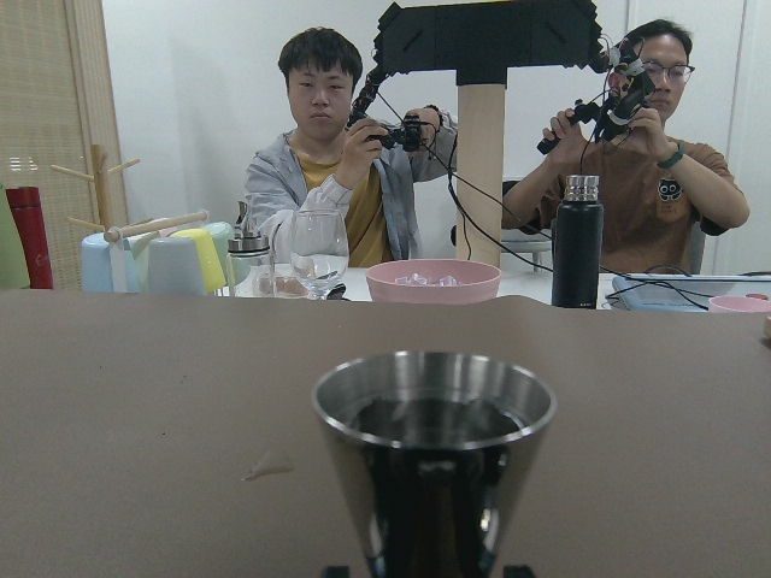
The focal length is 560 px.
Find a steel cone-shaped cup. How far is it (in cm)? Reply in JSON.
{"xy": [431, 434], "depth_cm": 12.8}
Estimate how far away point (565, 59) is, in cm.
106.8
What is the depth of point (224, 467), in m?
0.30
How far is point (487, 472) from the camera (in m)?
0.09
